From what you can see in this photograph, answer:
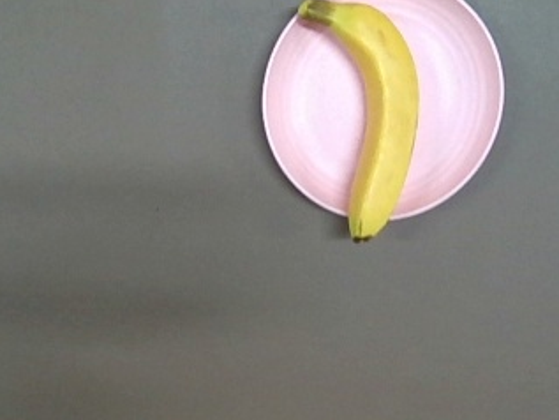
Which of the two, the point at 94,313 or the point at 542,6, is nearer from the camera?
the point at 542,6

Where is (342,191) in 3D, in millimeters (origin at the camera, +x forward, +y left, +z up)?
(601, -55, 15)

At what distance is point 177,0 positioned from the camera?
588 millimetres

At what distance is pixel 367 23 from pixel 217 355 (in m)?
0.320

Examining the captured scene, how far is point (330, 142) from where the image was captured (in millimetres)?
599

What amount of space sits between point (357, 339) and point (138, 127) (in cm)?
27.6

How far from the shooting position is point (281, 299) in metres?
0.627

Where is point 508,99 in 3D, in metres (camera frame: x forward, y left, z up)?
(0.598, -0.194, 0.092)

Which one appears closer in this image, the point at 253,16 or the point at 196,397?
the point at 253,16

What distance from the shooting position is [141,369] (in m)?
0.638

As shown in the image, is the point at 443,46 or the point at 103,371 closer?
the point at 443,46

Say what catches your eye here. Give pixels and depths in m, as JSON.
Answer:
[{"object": "pink plate", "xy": [466, 76], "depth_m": 0.588}, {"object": "banana", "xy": [390, 113], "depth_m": 0.558}]

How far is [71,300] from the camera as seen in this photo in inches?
24.77

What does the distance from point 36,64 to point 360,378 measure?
0.406 m

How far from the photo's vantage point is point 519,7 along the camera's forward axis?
0.586m

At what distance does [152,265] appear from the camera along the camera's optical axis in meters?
0.623

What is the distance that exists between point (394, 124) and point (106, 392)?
36.5 cm

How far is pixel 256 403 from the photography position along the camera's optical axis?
642mm
